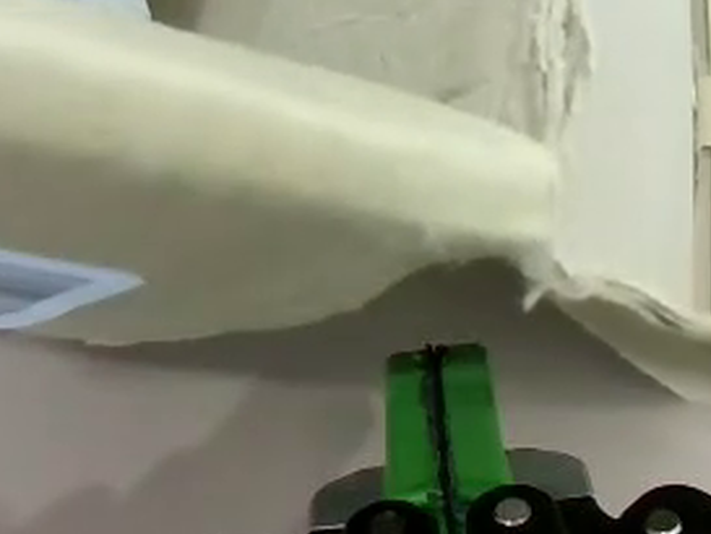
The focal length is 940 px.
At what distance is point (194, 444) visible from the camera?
0.562ft

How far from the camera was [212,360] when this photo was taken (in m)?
0.174

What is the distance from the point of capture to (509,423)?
0.706 ft

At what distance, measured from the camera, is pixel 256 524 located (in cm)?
17.7

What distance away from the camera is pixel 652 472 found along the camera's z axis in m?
0.244

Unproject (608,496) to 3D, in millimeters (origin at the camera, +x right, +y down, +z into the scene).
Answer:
(65, 59, 232)

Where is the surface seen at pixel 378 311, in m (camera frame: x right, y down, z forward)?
(0.005, 0.009, 0.196)

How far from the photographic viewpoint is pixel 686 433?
0.830ft

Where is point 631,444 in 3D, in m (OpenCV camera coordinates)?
(0.073, 0.047, 0.239)

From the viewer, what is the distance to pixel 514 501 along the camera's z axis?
0.372 ft

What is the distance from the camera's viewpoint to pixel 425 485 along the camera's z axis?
12.5 centimetres

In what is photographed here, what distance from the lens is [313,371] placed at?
0.187 meters
